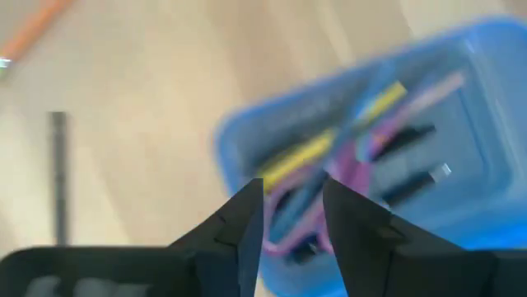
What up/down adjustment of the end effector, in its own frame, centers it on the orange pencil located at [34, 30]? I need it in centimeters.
Up by 7.0 centimeters.
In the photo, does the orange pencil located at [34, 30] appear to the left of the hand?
Yes.
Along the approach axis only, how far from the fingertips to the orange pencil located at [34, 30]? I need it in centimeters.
13.8 centimeters.
